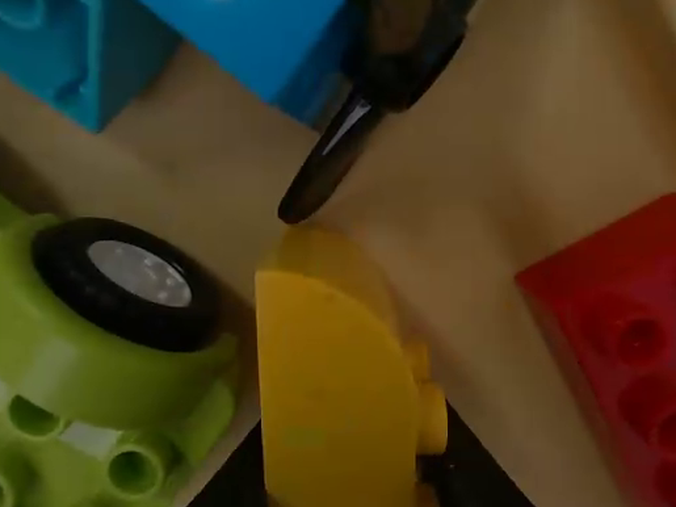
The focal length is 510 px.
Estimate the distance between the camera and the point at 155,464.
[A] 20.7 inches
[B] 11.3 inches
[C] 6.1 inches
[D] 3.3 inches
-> D
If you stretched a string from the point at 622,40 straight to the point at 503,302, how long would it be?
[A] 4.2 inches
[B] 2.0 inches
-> B
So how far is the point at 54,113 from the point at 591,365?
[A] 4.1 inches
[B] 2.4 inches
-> A
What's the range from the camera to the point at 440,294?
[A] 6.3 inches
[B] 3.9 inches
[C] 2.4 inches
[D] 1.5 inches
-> B
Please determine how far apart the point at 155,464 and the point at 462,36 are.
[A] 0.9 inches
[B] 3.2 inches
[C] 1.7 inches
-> B
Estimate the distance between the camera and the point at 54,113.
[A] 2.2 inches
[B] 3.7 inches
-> B
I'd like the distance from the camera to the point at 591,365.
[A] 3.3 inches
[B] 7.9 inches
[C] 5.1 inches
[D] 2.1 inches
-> A
